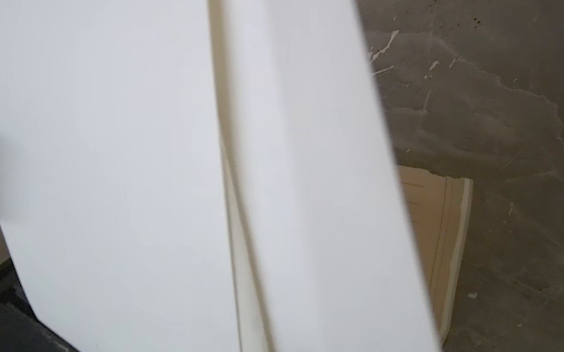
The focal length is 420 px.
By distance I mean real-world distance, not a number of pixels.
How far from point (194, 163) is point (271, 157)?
0.020m

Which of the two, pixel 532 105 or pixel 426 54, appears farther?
pixel 426 54

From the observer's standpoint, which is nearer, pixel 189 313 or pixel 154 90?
pixel 154 90

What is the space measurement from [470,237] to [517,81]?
0.125 metres

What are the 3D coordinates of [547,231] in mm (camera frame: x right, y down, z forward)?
(169, 34, 272)

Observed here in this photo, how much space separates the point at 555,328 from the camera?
245mm

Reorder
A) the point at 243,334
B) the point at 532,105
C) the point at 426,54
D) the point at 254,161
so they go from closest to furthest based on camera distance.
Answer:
the point at 254,161 < the point at 243,334 < the point at 532,105 < the point at 426,54

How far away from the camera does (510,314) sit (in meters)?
0.261

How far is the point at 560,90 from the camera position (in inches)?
12.32

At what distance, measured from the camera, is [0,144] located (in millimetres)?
112

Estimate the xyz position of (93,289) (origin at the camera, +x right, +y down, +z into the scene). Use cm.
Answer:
(-5.4, 3.1, 11.6)

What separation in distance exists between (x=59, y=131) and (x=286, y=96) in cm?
6.6

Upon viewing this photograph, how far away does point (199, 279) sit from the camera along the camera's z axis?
0.094 metres

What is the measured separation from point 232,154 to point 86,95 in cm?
4.0

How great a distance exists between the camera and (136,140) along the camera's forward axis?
3.40 inches

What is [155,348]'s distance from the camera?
0.364 ft

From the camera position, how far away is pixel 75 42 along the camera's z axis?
3.37 inches

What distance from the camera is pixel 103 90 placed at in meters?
0.086

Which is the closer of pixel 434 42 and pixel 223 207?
pixel 223 207

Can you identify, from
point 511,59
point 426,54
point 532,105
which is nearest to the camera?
point 532,105

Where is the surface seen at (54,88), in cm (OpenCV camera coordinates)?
(-5.2, -1.9, 9.5)

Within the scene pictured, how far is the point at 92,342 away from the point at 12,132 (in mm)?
62
